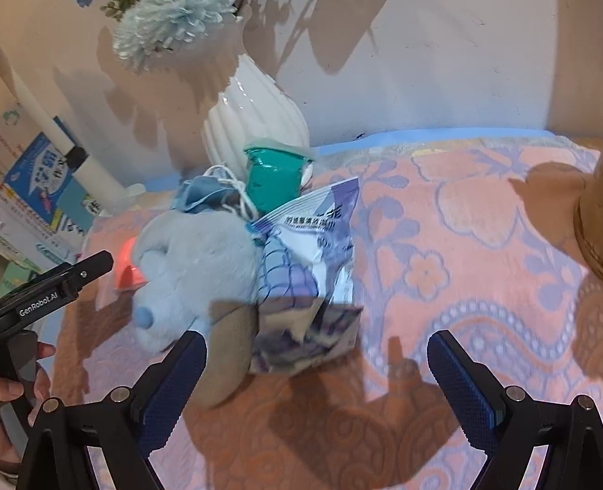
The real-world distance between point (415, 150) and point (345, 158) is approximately 7.0 cm.
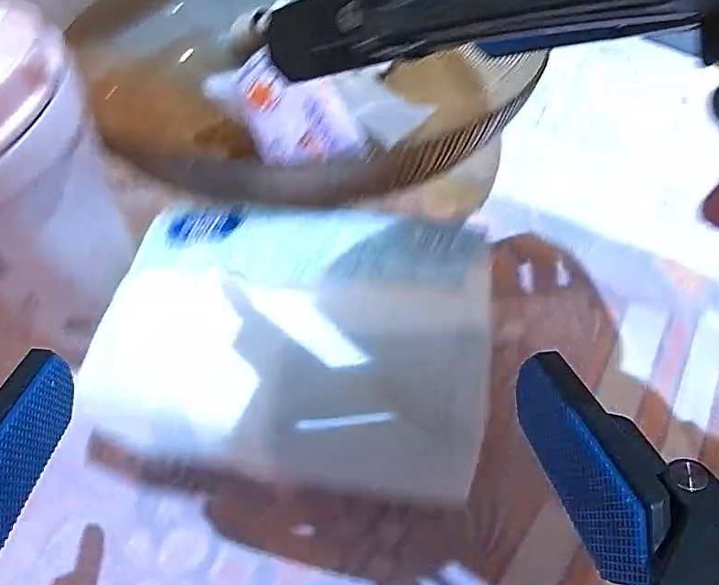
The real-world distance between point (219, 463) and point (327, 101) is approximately 16.6 cm.
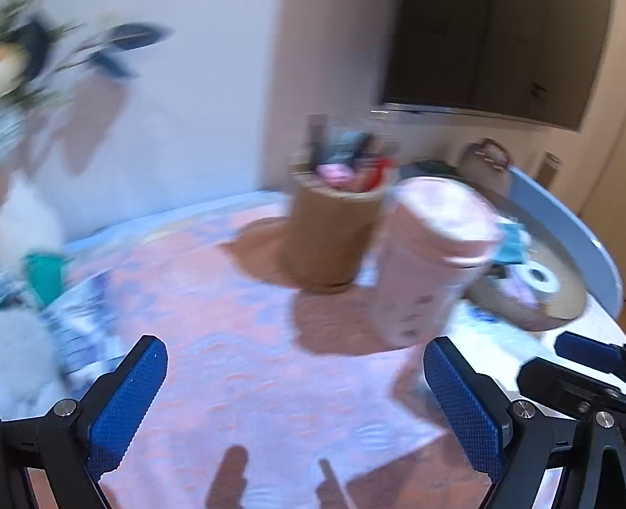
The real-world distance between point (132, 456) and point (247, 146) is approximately 36.7 cm.
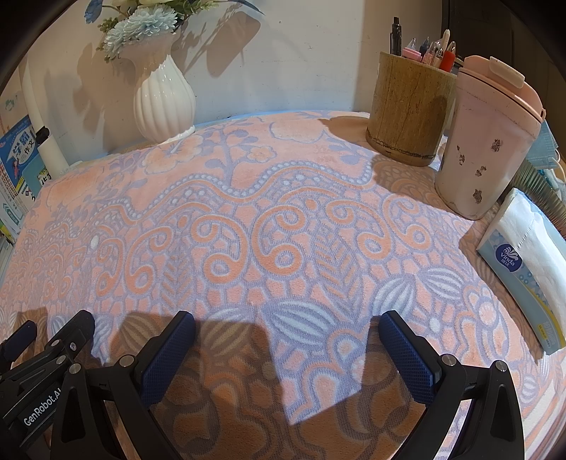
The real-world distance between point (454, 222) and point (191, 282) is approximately 21.3 cm.
